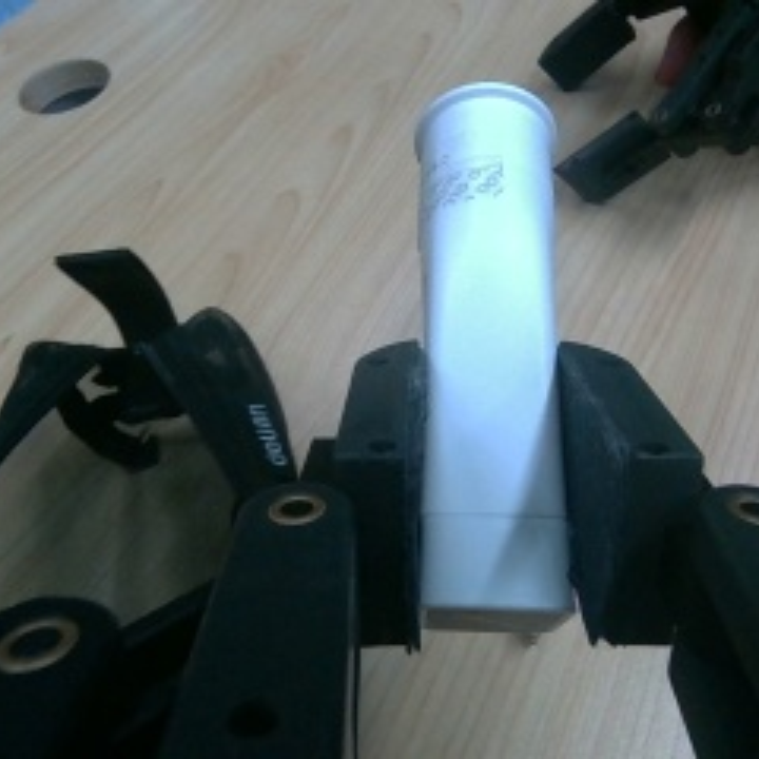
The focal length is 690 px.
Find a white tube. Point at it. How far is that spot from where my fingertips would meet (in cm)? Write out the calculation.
Where the fingertips would meet: pixel (482, 426), depth ≈ 11.4 cm
White tube: pixel (488, 343), depth ≈ 10.6 cm
Ahead = object depth - fingertip depth = 10.6 - 11.4 = -0.8 cm
Right of the fingertips ≈ 0.0 cm
Down from the fingertips ≈ -1.3 cm
Total distance = √(ahead² + right² + down²) = √((-0.8)² + 0.0² + (-1.3)²) = 1.5 cm
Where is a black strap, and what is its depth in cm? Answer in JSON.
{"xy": [203, 396], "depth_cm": 16.4}
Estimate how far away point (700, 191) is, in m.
0.288
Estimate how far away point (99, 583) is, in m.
0.214
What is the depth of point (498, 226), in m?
0.121
